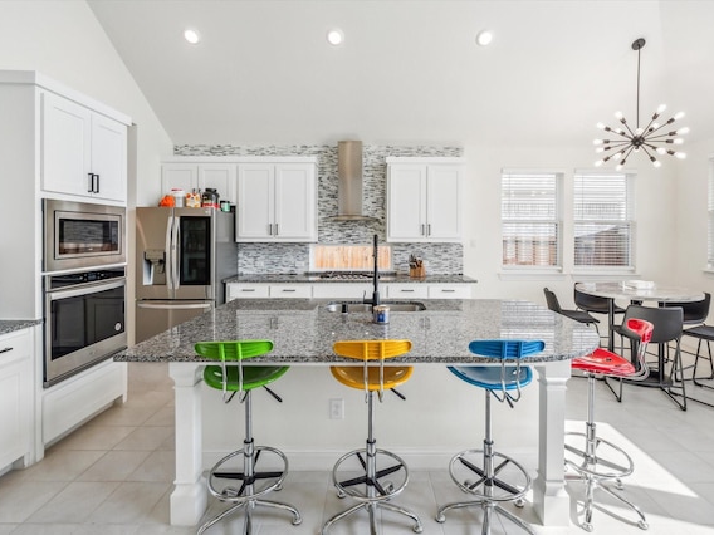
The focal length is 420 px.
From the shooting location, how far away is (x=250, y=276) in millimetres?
5203

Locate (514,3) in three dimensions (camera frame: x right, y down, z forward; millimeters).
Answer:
(1464, -2462, 3921)

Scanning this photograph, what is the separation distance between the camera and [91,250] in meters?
2.94

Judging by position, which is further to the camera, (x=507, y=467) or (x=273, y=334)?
(x=507, y=467)

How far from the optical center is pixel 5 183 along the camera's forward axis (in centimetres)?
248

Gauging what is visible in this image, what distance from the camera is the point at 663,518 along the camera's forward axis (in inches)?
83.8

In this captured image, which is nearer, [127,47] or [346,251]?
[127,47]

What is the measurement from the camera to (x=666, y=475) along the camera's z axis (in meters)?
2.52

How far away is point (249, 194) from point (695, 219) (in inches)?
219

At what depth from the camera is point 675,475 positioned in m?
2.52

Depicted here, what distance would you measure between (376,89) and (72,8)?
9.84 feet

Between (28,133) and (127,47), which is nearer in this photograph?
(28,133)

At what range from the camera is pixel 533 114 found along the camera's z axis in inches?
199

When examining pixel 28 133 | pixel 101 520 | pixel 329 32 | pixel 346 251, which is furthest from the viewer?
pixel 346 251

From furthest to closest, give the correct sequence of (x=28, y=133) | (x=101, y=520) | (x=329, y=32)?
1. (x=329, y=32)
2. (x=28, y=133)
3. (x=101, y=520)

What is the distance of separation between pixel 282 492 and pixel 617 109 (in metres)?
5.40

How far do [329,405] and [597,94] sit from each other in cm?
465

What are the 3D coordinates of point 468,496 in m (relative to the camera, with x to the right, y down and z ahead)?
(0.59, 1.23, 2.25)

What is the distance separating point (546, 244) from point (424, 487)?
14.4 ft

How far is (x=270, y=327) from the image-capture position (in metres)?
2.24

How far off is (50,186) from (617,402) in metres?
4.62

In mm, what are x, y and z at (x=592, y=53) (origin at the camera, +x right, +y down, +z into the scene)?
(2418, -2203, 4355)

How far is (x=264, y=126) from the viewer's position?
5.14 metres
